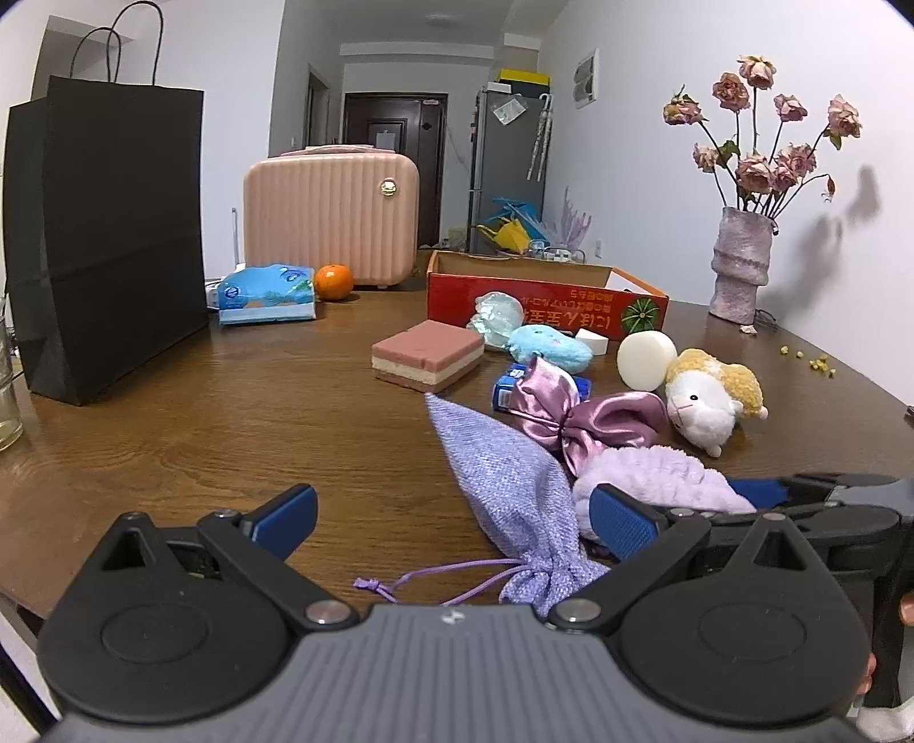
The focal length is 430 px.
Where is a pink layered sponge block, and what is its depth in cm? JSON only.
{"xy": [429, 354], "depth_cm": 37.5}
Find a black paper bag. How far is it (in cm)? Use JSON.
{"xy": [109, 246], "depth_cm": 31.1}
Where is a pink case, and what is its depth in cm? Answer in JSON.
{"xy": [332, 223], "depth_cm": 66.1}
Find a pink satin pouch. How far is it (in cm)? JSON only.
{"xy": [572, 411], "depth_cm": 27.4}
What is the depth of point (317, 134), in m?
3.523
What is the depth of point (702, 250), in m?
1.181
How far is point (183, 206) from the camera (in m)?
0.420
